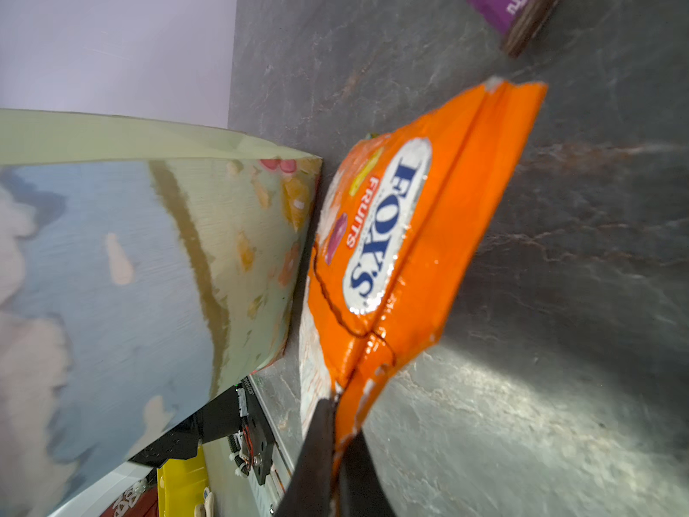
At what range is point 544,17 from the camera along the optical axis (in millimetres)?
115

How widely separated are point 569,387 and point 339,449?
93mm

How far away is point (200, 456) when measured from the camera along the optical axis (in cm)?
65.6

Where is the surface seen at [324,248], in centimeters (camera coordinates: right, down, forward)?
(-0.8, -0.4, 11.6)

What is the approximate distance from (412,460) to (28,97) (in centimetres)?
67.4

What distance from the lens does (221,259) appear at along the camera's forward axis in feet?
0.52

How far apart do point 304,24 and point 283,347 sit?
304 millimetres

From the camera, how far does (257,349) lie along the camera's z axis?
0.22m

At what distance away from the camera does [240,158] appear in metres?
0.18

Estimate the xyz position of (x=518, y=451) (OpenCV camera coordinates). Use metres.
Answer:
(0.072, 0.075, 0.126)

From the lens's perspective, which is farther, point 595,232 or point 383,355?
point 595,232

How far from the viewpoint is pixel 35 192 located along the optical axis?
0.10m

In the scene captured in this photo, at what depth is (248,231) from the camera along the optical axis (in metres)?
0.18

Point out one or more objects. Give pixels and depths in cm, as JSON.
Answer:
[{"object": "pouch", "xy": [407, 233], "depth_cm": 7.2}]

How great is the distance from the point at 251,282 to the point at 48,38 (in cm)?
56.0

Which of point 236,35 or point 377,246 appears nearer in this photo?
point 377,246

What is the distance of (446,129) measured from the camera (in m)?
0.07

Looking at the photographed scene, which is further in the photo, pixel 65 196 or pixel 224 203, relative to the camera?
pixel 224 203
